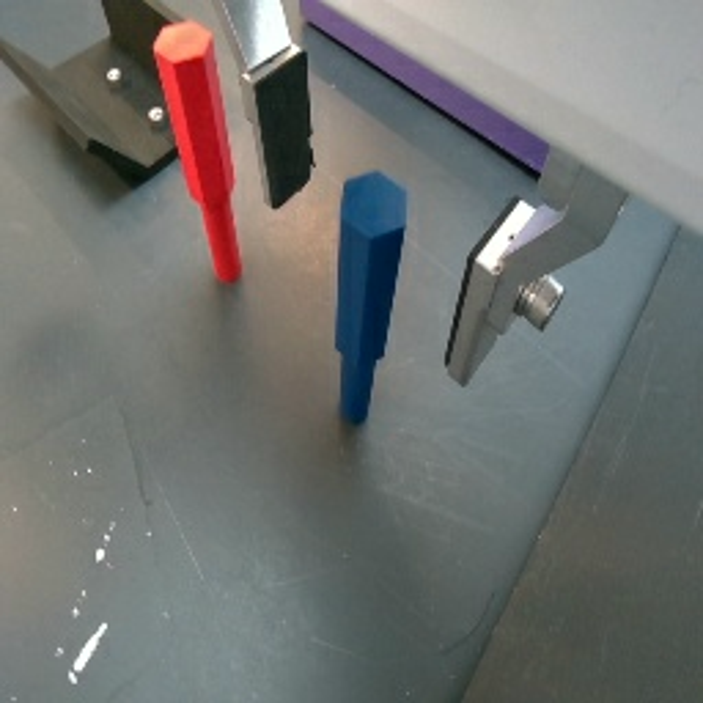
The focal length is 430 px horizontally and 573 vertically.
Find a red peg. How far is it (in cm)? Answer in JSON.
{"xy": [185, 53], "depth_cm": 16.1}
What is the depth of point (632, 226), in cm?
27.5
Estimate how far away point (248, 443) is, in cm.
20.4
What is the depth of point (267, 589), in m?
0.178
